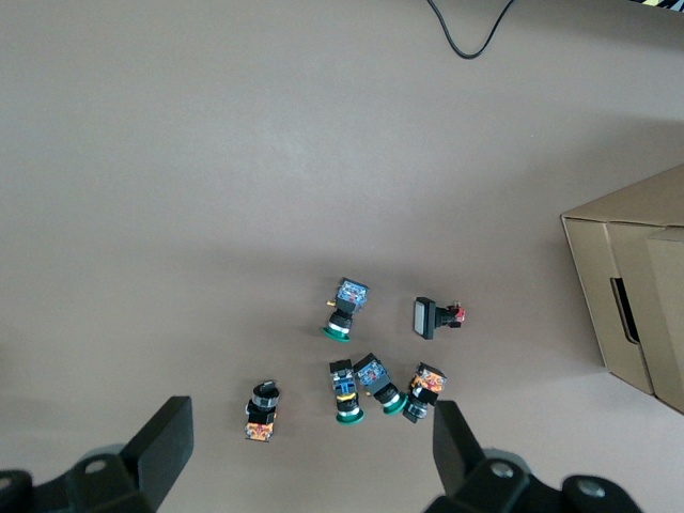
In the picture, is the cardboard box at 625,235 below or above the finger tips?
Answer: above
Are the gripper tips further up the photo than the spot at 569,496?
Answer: yes
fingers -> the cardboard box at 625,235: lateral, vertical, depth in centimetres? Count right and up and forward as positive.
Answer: [31.7, 5.1, 28.4]
